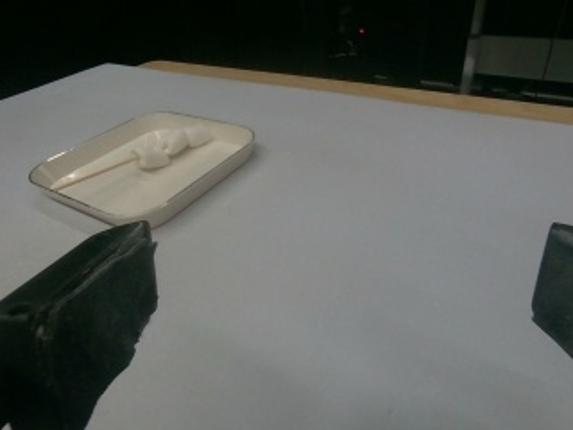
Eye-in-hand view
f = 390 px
Which is closer: pixel 367,292, pixel 332,31? Answer: Between pixel 367,292 and pixel 332,31, the lens is nearest to pixel 367,292.
Let me know the depth of pixel 351,402. I need it in metres. Answer: Pixel 351,402 is at a depth of 0.167 metres.
Pixel 294,104 and pixel 464,206: which of them is farther from the lens? Answer: Of pixel 294,104 and pixel 464,206, the more distant from the viewpoint is pixel 294,104.
